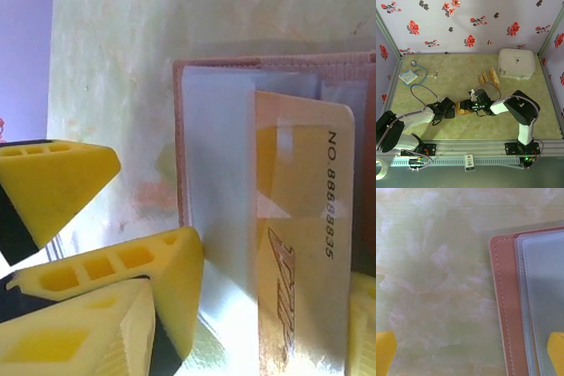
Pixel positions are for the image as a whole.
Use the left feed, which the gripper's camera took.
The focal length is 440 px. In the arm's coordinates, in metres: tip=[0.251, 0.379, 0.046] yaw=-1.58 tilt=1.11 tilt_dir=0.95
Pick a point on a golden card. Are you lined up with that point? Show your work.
Golden card: pixel (304, 238)
Going straight down, the gripper lands at: (291, 285)
Offset right in the image: about 0.007 m
Offset up in the image: about 0.012 m
Image right, in the arm's axes = (cos(yaw), sin(yaw)) = (cos(-1.58), sin(-1.58)) = (-0.009, -1.000)
Image up, in the arm's axes = (-sin(yaw), cos(yaw)) = (1.000, -0.009)
Move = offset right * image right + offset up * image up = 0.007 * (-0.009, -1.000) + 0.012 * (1.000, -0.009) = (0.012, -0.007) m
Goal = tip + move = (0.251, 0.379) + (0.012, -0.007) = (0.263, 0.372) m
Length of the move = sqrt(0.012^2 + (-0.007)^2) = 0.014 m
Lined up (within 0.02 m)? 0.014 < 0.02, so yes
